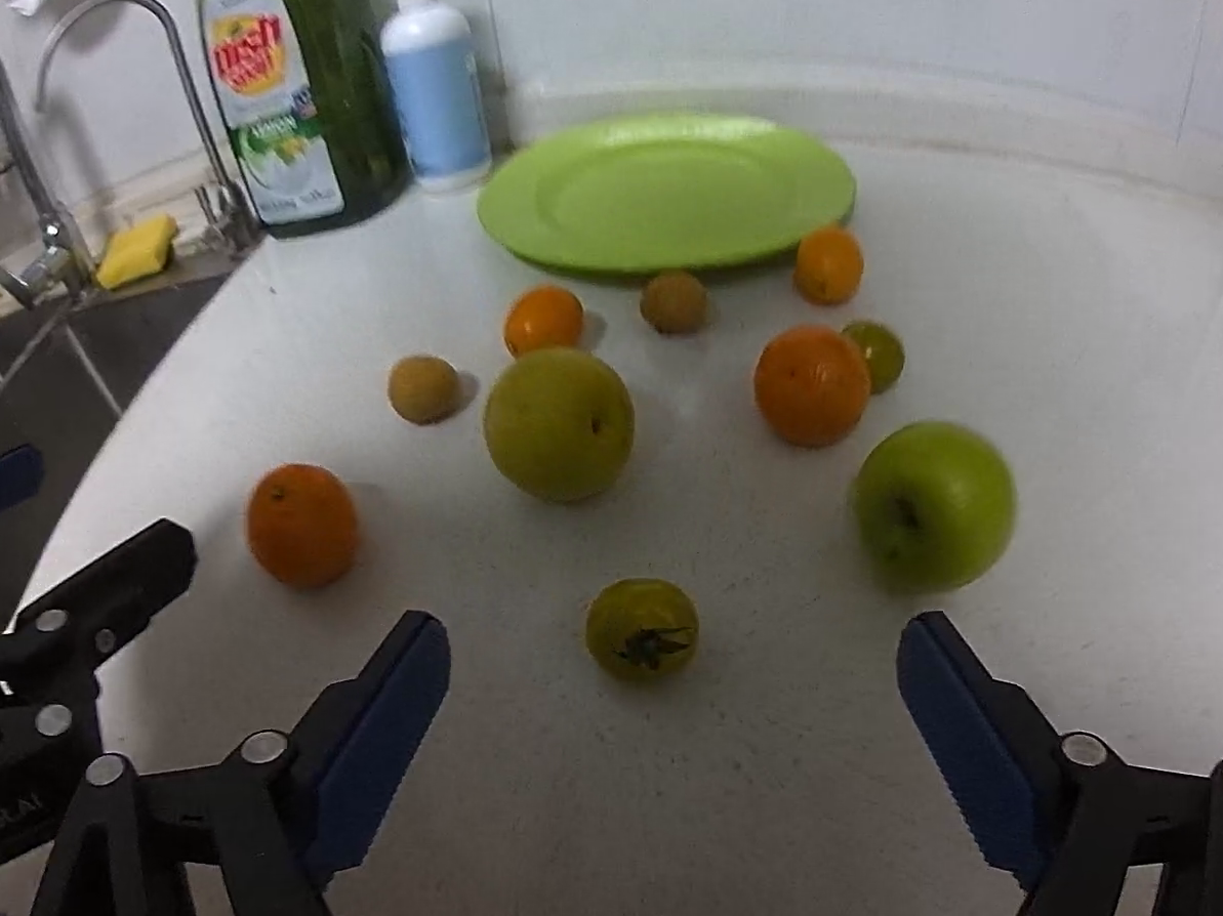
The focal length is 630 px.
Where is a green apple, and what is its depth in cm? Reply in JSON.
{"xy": [559, 419], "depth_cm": 18.6}
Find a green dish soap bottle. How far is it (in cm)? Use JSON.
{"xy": [285, 16], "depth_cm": 26.5}
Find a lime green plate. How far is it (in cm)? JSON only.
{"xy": [678, 188], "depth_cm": 36.8}
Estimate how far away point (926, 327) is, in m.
0.274
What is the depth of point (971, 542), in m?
0.156
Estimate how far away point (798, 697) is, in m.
0.164
